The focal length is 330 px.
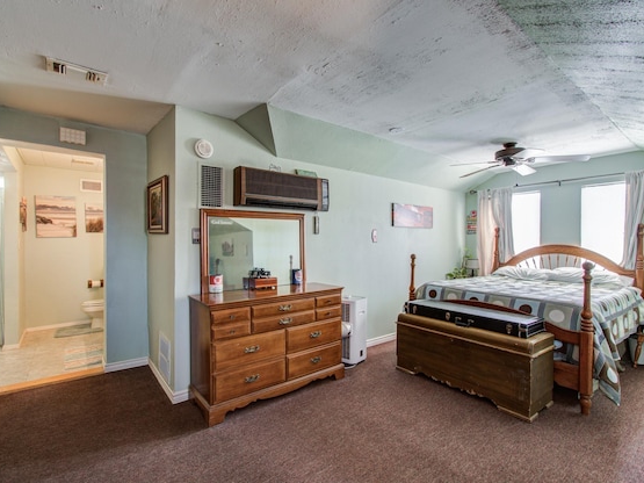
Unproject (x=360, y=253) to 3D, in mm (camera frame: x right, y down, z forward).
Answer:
(485, 158, 4287)

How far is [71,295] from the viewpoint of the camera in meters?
5.06

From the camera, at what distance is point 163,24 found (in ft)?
5.62

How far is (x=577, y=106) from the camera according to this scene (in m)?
2.86

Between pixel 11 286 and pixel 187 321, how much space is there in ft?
10.1

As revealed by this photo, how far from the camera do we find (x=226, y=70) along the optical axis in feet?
7.30

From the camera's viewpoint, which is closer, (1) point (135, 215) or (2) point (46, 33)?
(2) point (46, 33)

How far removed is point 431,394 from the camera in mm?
3002

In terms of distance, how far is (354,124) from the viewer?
3395 millimetres

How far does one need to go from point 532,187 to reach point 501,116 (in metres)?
2.65

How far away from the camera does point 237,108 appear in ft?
9.47

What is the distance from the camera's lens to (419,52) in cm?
203

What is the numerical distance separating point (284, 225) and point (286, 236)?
0.37 feet

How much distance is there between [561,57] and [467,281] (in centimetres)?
292

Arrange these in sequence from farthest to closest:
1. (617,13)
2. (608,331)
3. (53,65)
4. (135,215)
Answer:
(135,215) > (608,331) > (53,65) > (617,13)

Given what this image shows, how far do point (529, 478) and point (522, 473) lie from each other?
50mm

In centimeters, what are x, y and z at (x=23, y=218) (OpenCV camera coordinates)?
(-428, -32, 463)

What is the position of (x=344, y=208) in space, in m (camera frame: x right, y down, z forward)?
(0.26, -0.41, 4.10)

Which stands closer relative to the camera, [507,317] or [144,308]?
[507,317]

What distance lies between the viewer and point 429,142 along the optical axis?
399cm

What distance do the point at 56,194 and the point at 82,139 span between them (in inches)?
99.8

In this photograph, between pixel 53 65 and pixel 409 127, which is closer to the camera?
pixel 53 65

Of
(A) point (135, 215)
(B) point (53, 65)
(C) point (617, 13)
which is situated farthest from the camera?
(A) point (135, 215)
